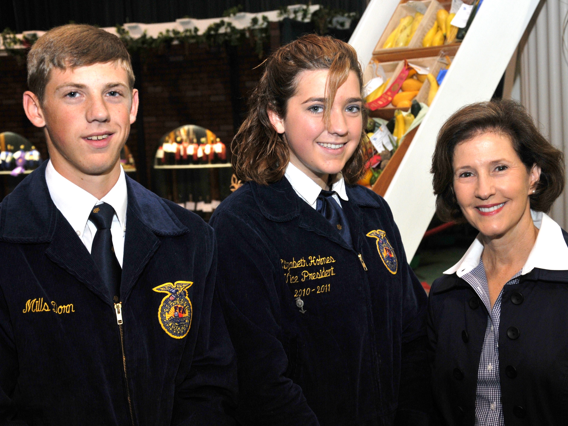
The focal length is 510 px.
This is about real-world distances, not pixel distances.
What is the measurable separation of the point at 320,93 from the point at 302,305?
576 mm

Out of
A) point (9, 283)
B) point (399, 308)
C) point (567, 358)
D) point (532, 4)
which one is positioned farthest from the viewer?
point (532, 4)

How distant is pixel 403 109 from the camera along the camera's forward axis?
10.4 ft

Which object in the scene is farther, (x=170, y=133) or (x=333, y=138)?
(x=170, y=133)

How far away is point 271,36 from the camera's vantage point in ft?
24.0

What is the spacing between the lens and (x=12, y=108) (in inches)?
341

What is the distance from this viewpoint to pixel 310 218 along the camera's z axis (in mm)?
1452

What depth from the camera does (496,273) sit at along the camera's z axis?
1.53 meters

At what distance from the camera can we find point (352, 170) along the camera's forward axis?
172cm

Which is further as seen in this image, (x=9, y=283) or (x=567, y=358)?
(x=567, y=358)

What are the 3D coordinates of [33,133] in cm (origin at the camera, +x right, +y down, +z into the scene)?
(-421, -133, 864)

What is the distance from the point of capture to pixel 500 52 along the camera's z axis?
288 centimetres

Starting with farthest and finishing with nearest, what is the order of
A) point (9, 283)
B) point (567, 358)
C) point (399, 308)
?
1. point (399, 308)
2. point (567, 358)
3. point (9, 283)

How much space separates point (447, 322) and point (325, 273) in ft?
1.48

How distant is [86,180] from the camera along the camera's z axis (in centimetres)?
123

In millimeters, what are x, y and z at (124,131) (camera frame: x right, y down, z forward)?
(-392, -201, 1268)

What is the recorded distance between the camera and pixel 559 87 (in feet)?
9.69

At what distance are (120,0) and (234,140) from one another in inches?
287

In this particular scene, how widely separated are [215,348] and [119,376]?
24cm

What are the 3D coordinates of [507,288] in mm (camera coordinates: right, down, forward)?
(629, 211, 1446)

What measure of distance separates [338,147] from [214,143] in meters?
6.82

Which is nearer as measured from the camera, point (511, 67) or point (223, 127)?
point (511, 67)

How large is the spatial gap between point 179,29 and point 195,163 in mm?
2008
